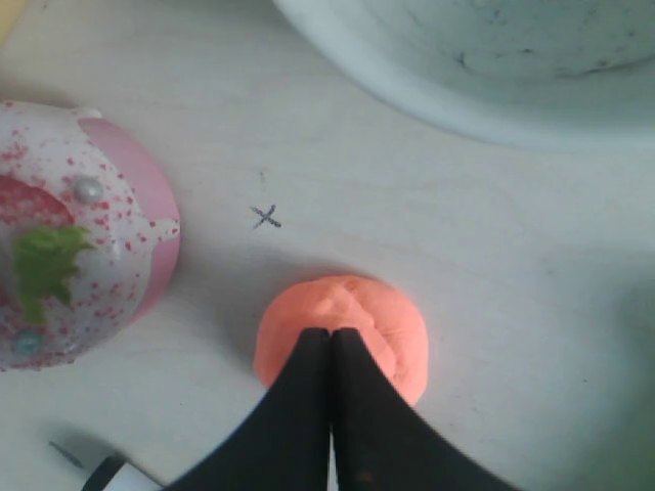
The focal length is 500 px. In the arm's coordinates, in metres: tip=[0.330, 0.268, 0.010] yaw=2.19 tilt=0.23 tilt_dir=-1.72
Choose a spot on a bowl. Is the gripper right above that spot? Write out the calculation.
Bowl: pixel (533, 74)
Going straight down, the gripper lands at: (345, 323)
Gap right in the image ≈ 0.043 m
Gap up in the image ≈ 0.069 m
Image right, in the arm's axes = (cos(yaw), sin(yaw)) = (cos(2.19), sin(2.19)) = (-0.580, 0.814)
Image up, in the arm's axes = (-sin(yaw), cos(yaw)) = (-0.814, -0.580)
Move = gap right × image right + gap up × image up = 0.043 × (-0.580, 0.814) + 0.069 × (-0.814, -0.580) = (-0.081, -0.005) m
Goal = tip + move = (0.330, 0.268) + (-0.081, -0.005) = (0.249, 0.263) m
Length of the move = √((-0.081)² + (-0.005)²) = 0.081 m
Lined up (within 0.02 m)? 0.081 ≥ 0.02, so no
